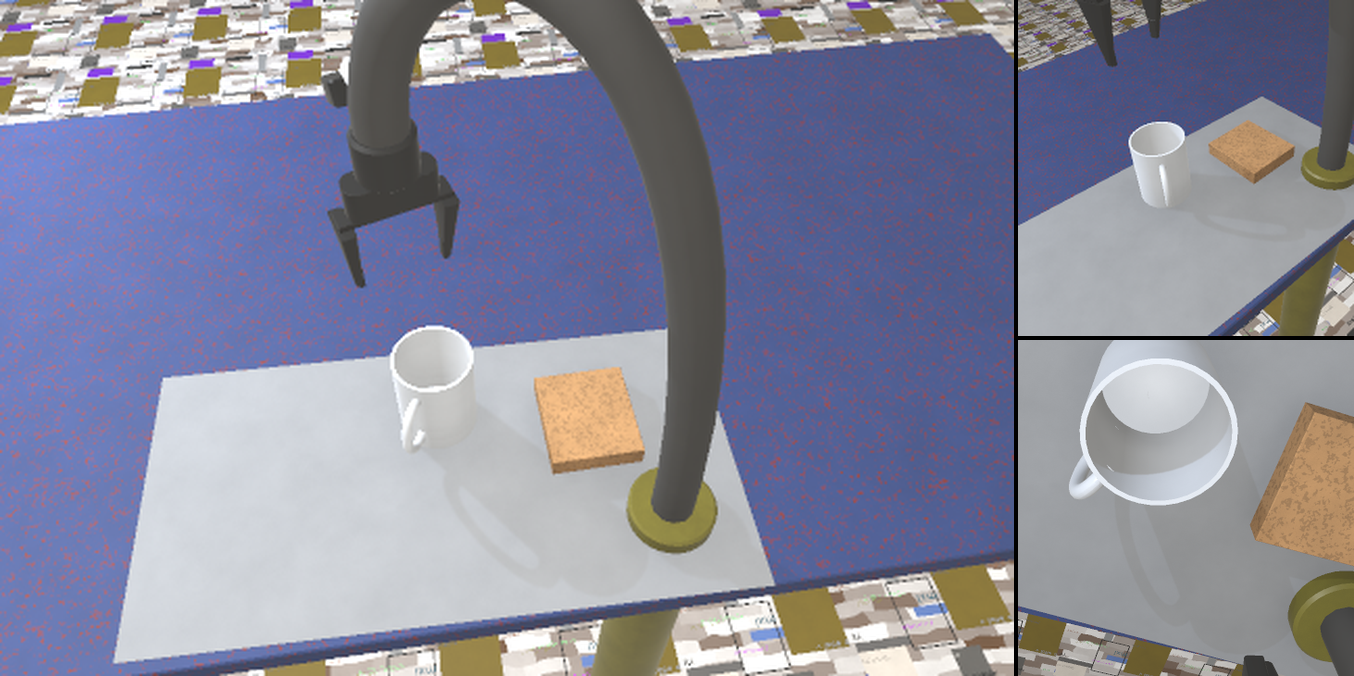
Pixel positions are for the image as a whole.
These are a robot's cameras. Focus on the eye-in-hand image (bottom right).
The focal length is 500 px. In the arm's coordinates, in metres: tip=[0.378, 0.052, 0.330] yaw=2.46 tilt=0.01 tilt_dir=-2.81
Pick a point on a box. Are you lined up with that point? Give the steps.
Box: at (1339, 486)
Where the gripper would land: (1132, 393)
Gap right in the image ≈ 0.156 m
Gap up in the image ≈ -0.063 m
Image right, in the arm's axes = (cos(yaw), sin(yaw)) = (cos(2.46), sin(2.46)) = (-0.777, 0.630)
Image up, in the arm's axes = (-sin(yaw), cos(yaw)) = (-0.630, -0.777)
Move = gap right × image right + gap up × image up = 0.156 × (-0.777, 0.630) + (-0.063) × (-0.630, -0.777) = (-0.082, 0.147) m
New position = tip + move = (0.378, 0.052) + (-0.082, 0.147) = (0.296, 0.199) m
Distance to move = √((-0.082)² + 0.147²) = 0.168 m
Lined up (within 0.02 m)? 0.168 ≥ 0.02, so no
